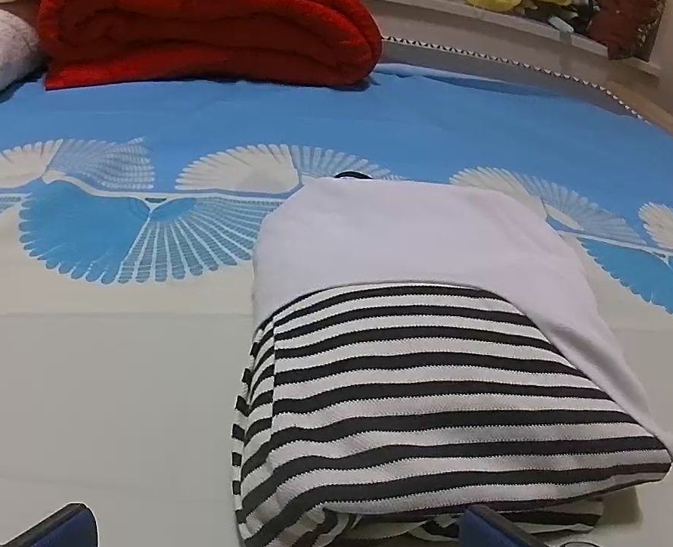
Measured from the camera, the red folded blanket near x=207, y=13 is 0.801 metres away.
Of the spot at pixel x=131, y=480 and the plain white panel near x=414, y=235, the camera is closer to the spot at pixel x=131, y=480.
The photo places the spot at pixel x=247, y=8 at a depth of 0.806 metres.
